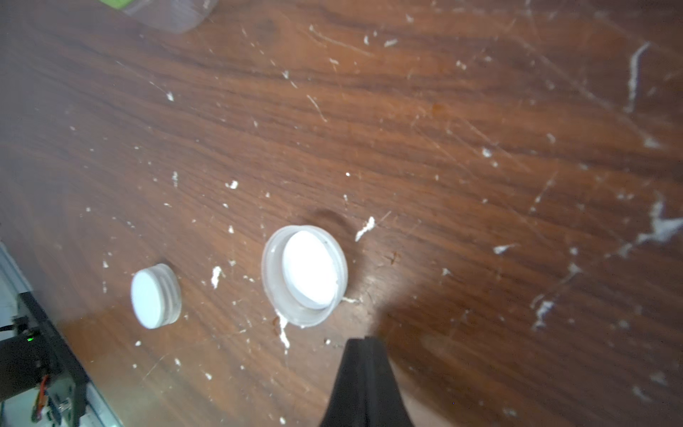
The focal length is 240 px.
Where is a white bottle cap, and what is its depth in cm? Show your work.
Position in the image: (155, 289)
Edges: (147, 268), (164, 324)
Size in pixels = √((164 − 147)² + (324 − 268)²) = 59 px
Actual size ≈ 3.8 cm
Depth = focal length × actual size / size in pixels = 240 × 3.8 / 59 = 15.5 cm
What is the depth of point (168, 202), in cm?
16.5
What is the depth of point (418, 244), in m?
0.093
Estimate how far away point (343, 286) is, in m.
0.104
